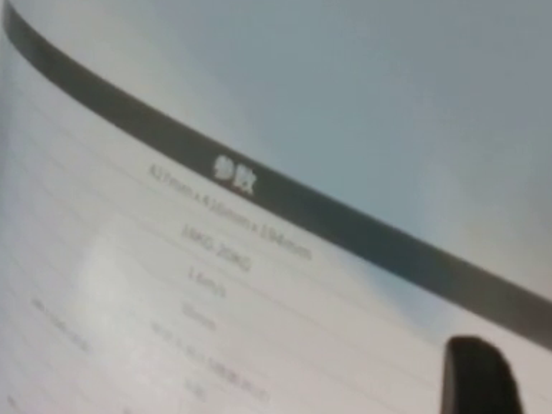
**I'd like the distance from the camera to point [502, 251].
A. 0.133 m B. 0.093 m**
A.

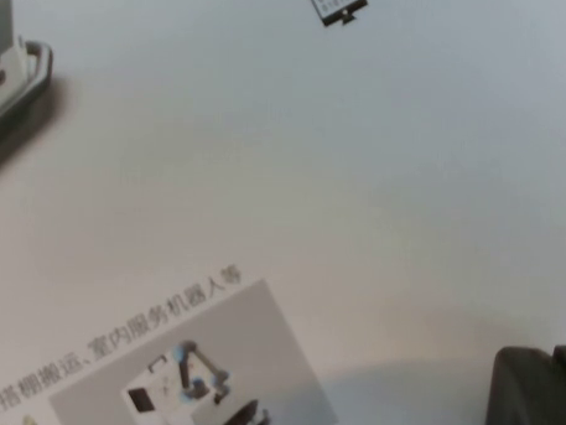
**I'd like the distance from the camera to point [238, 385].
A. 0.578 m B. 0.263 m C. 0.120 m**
C.

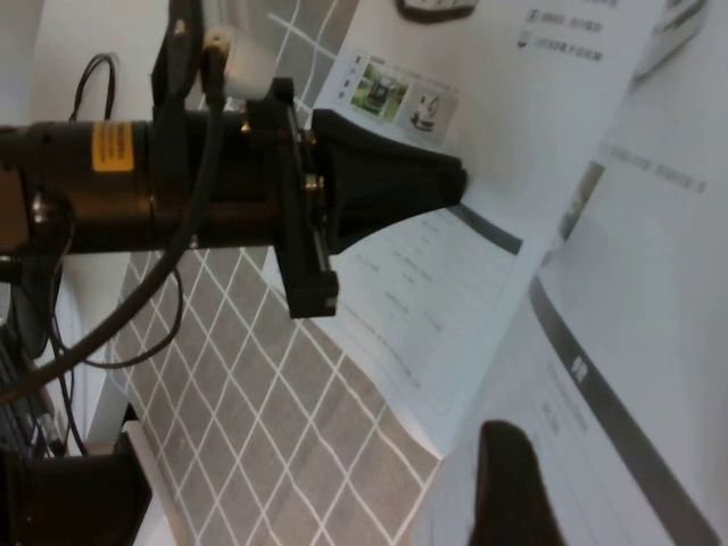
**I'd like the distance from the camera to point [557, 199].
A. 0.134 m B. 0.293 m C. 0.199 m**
B.

